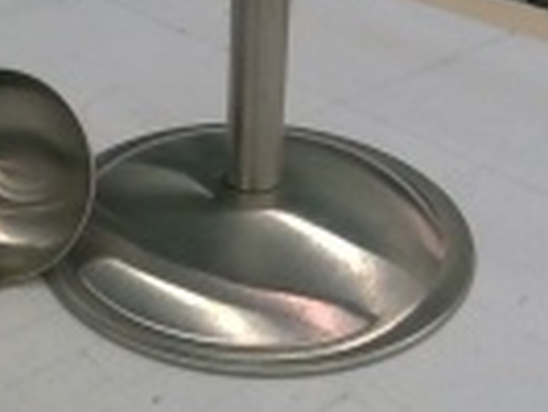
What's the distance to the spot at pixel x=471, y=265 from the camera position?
About 30.7 cm from the camera.
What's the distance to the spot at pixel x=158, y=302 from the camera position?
About 27.2 cm from the camera.
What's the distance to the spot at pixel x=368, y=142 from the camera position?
About 37.5 cm from the camera.
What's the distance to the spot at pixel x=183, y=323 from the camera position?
About 26.7 cm from the camera.
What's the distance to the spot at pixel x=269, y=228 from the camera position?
About 29.5 cm from the camera.
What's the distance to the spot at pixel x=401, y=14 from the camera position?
About 49.5 cm from the camera.
